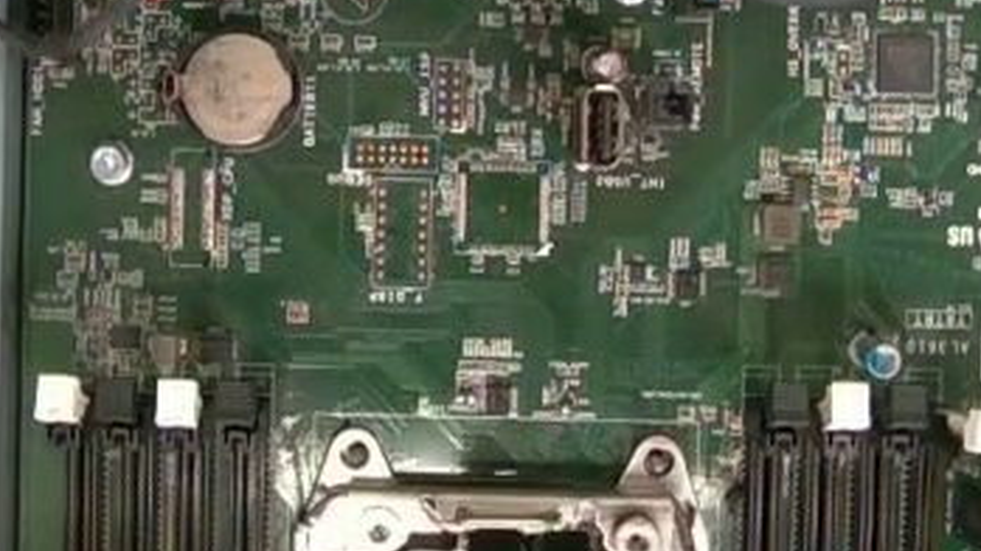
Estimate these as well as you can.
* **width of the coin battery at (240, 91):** 0.02 metres
